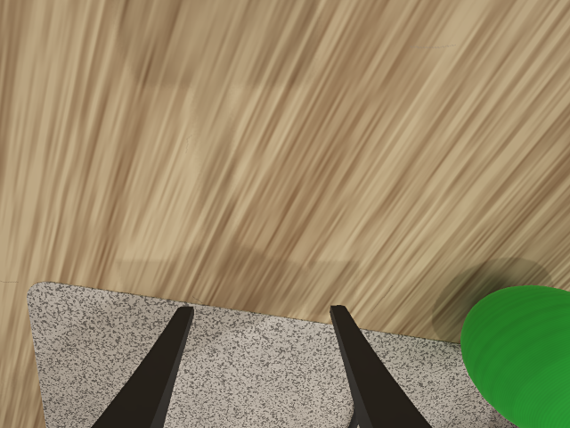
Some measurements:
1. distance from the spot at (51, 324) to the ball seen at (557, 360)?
10 inches
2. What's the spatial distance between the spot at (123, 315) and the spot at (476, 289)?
8 inches
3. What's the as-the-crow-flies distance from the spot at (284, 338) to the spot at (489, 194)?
5 inches
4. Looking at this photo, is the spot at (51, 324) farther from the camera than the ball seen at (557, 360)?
yes
